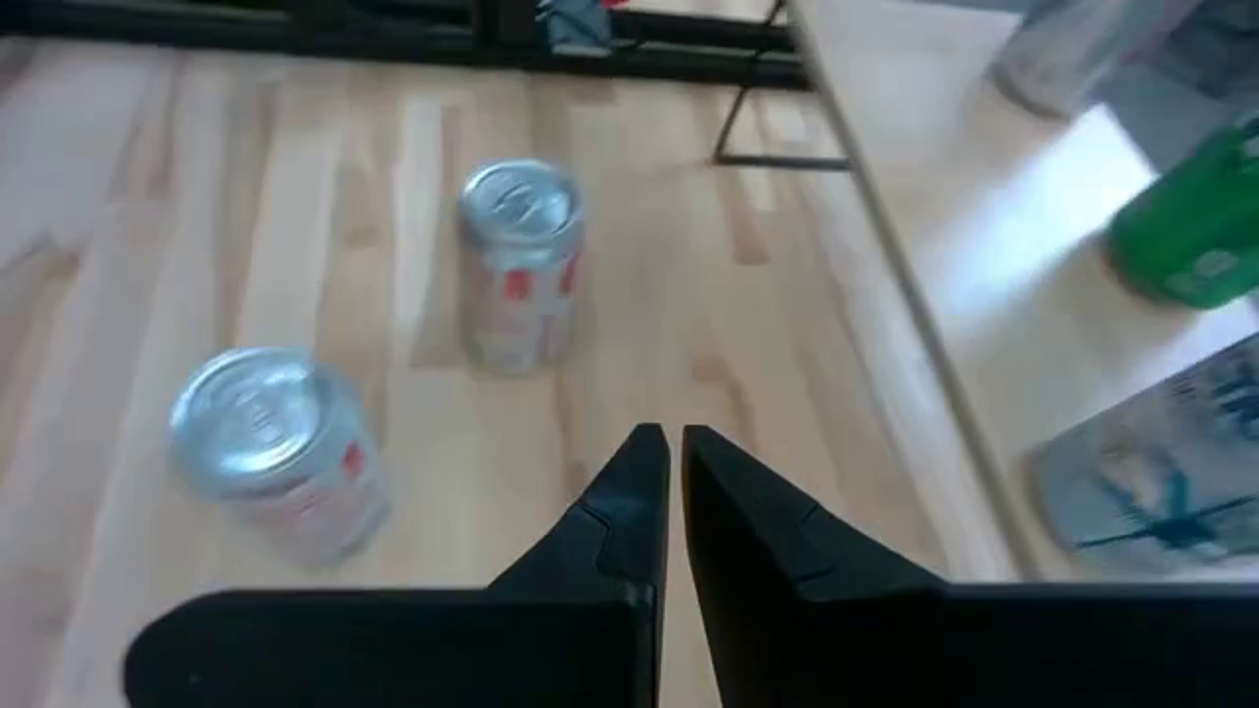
the silver can located at x=518, y=199 grip opening: 5.5 cm.
lens-to-silver can located at x=518, y=199 distance: 30.2 cm.
